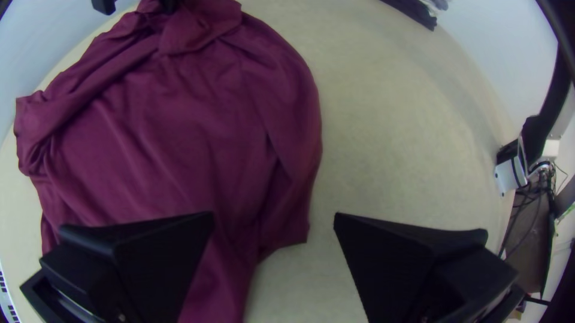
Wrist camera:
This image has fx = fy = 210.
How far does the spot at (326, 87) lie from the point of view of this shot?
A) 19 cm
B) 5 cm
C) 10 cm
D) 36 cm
A)
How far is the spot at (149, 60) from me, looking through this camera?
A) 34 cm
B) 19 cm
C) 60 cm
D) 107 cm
B)
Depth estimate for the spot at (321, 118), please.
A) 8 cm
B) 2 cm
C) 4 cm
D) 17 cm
D)
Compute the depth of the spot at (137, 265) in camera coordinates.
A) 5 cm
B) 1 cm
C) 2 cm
A)
